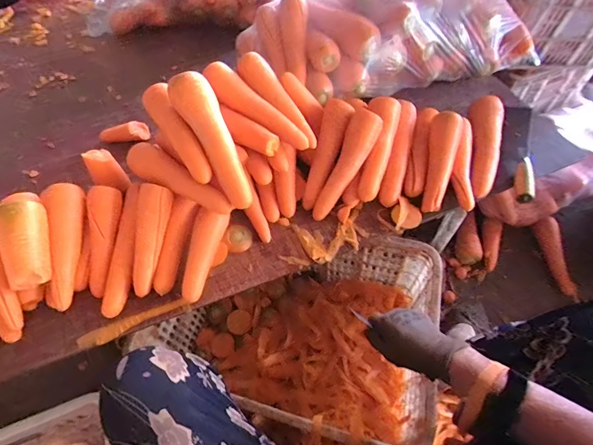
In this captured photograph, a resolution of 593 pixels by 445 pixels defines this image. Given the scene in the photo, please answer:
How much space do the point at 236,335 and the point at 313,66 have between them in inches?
24.32

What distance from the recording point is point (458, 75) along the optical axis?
76.8cm

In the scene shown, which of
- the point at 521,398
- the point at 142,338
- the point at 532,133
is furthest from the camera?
the point at 532,133

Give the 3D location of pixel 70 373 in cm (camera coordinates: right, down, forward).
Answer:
(-52.6, 35.1, 81.9)

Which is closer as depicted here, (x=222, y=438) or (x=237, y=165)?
(x=222, y=438)

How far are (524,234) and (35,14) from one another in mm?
1545

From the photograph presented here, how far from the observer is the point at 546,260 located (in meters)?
0.90

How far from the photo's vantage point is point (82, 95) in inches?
34.04

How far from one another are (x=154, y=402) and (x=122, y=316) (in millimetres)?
189

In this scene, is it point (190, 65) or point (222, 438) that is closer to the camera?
point (222, 438)

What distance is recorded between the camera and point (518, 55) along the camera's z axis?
718 mm

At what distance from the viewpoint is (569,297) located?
0.85 m

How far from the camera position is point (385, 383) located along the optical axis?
70.4 centimetres

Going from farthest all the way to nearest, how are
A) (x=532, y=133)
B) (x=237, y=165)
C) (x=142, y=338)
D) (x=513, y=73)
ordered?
(x=513, y=73) > (x=532, y=133) > (x=142, y=338) > (x=237, y=165)

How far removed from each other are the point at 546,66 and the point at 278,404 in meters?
0.93

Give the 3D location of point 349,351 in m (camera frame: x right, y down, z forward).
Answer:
(0.114, 0.275, 0.753)

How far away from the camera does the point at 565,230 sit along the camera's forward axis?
101.4cm

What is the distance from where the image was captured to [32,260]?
1.670ft

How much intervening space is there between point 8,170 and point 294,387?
0.75 m

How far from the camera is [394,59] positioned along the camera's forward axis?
2.223 feet

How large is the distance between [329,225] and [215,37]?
26.05 inches

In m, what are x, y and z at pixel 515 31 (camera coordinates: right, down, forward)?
(0.416, -0.362, 0.668)

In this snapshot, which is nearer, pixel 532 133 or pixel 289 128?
pixel 289 128
